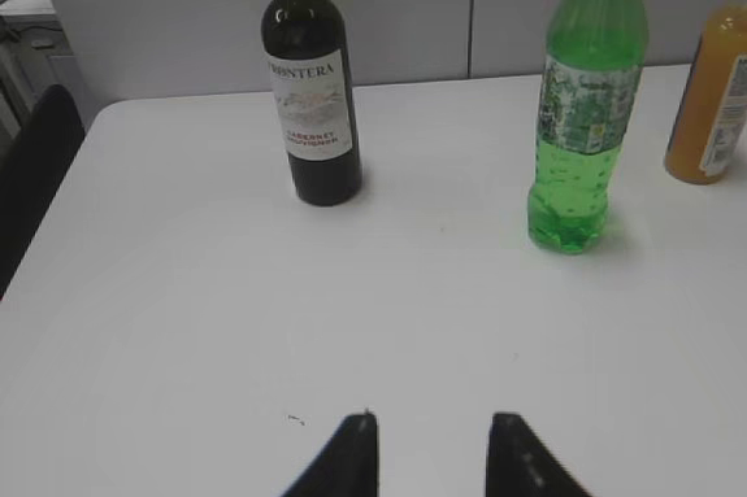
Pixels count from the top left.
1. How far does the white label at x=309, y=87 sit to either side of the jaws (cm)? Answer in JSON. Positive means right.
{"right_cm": -8.6}
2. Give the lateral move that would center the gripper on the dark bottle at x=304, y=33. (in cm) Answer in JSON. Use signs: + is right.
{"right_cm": -8.6}
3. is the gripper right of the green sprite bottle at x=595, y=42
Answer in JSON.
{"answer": false}
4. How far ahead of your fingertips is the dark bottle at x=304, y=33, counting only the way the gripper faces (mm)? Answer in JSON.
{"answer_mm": 387}
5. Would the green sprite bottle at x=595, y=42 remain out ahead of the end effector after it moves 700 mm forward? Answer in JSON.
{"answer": false}
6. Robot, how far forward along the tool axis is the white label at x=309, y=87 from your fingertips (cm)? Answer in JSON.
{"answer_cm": 39.7}
